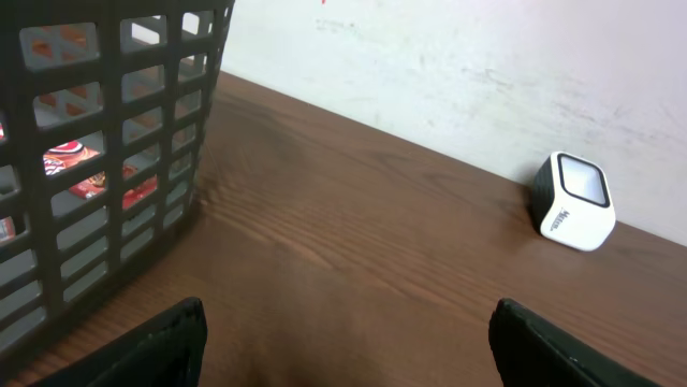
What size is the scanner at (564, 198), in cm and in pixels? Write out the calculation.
Actual span ≈ 12.4 cm
Endpoints: (530, 185), (615, 219)
Span in the image = sqrt((615 - 530)^2 + (219 - 185)^2) = 92 px
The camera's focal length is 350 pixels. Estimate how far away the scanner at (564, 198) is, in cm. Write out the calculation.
Depth = focal length * actual span / span in the image = 350 * 12.4 / 92 = 47.2 cm
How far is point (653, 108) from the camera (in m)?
0.506
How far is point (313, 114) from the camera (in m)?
0.587
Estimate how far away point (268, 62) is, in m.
0.615
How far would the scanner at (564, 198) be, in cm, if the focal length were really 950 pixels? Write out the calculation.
Depth = focal length * actual span / span in the image = 950 * 12.4 / 92 = 128.0 cm
